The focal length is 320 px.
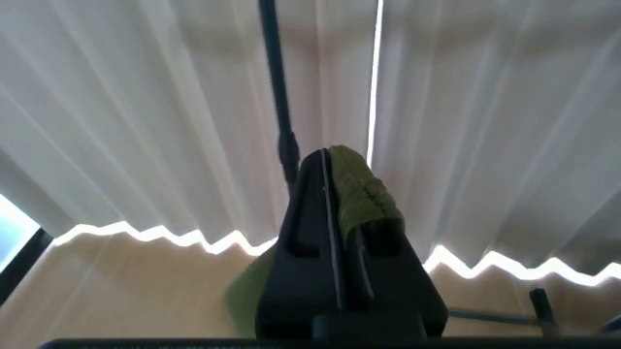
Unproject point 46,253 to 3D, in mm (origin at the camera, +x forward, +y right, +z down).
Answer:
(1331, -1103, 325)

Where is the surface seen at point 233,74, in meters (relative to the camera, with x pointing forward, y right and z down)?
(0.695, -0.164, -0.223)

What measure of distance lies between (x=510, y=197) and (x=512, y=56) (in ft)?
1.289

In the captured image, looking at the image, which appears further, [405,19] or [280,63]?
[405,19]

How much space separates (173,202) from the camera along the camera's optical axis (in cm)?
110.8

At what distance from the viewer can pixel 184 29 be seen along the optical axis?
636 mm

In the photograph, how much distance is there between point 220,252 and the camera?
1.255 meters

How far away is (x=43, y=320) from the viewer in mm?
1147

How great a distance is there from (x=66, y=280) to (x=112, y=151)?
26.01 inches

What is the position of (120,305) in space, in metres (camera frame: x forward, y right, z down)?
(1.151, -0.682, 0.471)

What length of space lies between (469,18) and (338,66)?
24.7 cm

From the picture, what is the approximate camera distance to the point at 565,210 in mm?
852

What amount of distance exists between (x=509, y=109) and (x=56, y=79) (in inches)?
41.92

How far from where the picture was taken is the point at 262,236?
1192 mm

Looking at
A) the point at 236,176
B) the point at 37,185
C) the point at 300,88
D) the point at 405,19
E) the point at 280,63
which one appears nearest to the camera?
the point at 280,63

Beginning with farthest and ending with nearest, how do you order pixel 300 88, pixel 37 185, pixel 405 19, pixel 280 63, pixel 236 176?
pixel 37 185 → pixel 236 176 → pixel 300 88 → pixel 405 19 → pixel 280 63

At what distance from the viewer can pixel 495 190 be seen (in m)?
0.824

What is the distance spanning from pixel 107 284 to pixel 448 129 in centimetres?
130.0

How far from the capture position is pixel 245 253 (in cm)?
124.2

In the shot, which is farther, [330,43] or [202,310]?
[202,310]

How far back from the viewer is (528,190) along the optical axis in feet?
2.685

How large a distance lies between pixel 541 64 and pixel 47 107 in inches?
46.64

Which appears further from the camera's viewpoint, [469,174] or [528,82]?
[469,174]
